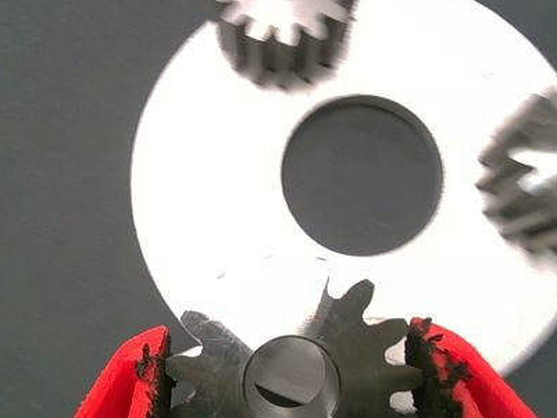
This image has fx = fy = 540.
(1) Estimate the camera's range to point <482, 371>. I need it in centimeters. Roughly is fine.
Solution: 8 cm
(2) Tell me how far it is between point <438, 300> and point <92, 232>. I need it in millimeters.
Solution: 106 mm
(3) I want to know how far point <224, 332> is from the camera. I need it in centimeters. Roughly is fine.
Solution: 9 cm
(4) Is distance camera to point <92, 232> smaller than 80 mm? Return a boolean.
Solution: false
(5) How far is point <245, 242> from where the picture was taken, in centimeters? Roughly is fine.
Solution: 16 cm
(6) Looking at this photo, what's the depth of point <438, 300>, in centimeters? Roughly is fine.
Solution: 16 cm
